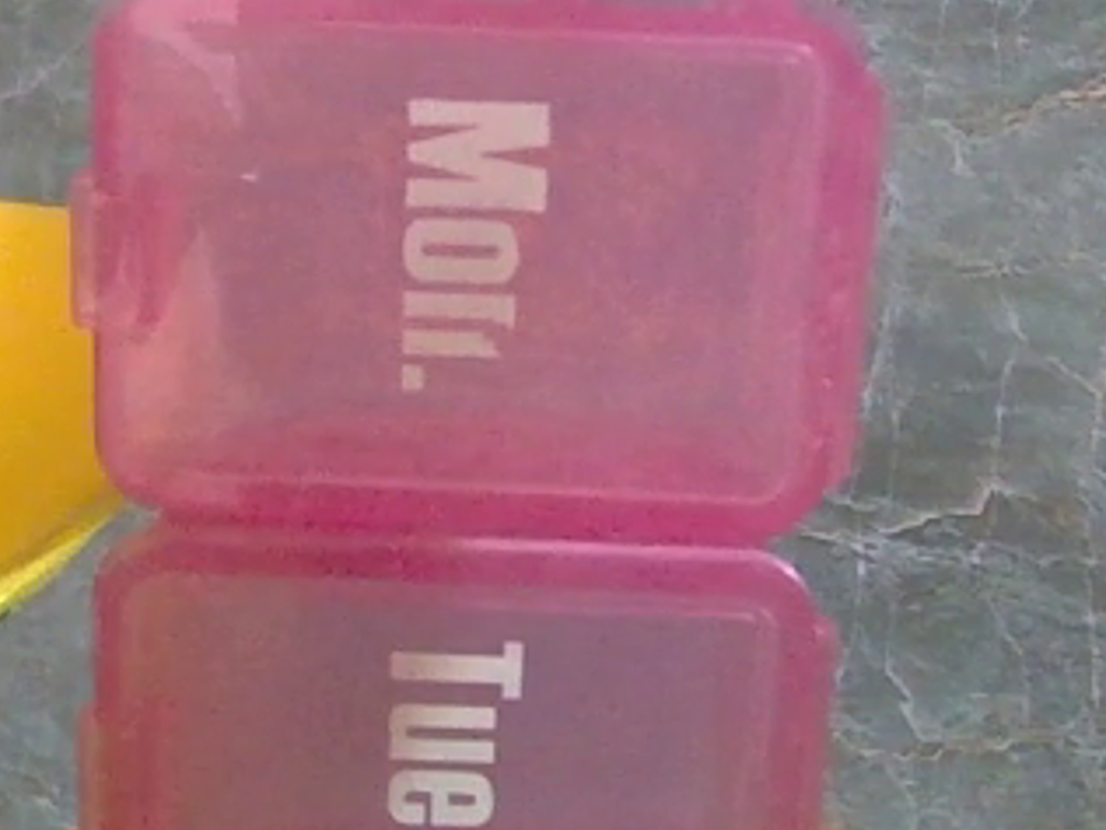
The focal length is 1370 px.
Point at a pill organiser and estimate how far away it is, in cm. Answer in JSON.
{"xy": [446, 253], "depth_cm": 6.9}
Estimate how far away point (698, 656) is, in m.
0.07
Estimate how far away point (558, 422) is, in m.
0.07
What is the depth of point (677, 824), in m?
0.07
